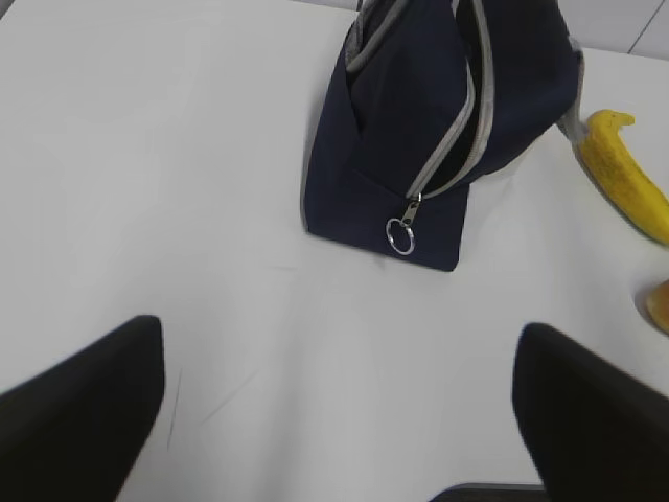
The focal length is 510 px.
Prompt: Give the pixel coordinates of the lunch bag.
Response: (x=439, y=115)

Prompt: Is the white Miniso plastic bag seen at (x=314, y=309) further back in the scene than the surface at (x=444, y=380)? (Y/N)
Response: I can't spot any white Miniso plastic bag.

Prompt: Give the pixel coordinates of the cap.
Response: I can't tell, because I don't see any cap.

